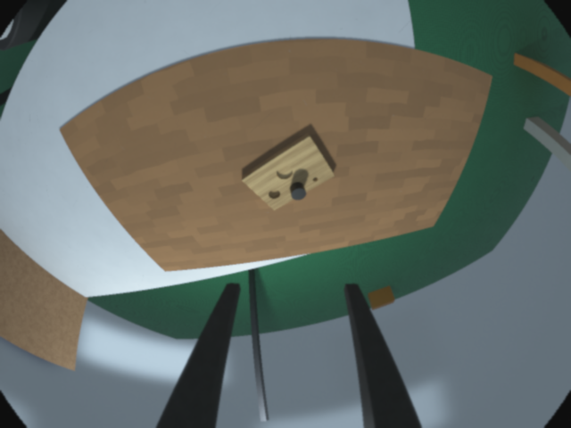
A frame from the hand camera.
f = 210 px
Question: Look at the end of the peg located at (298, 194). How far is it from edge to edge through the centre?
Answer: 2.1 cm.

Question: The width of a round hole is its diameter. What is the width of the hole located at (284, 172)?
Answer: 2.1 cm.

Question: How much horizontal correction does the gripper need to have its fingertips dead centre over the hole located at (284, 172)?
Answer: 4.7 cm.

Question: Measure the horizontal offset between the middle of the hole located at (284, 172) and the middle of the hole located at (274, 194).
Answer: 3.8 cm.

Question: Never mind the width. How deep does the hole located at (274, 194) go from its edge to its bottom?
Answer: 0.6 cm.

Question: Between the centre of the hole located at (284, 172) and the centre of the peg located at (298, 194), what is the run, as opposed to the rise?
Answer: 3.2 cm.

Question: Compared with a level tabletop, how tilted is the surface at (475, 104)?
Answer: 0 deg.

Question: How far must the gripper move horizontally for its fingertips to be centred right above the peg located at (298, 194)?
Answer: 7.9 cm.

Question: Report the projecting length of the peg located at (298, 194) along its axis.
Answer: 1.4 cm.

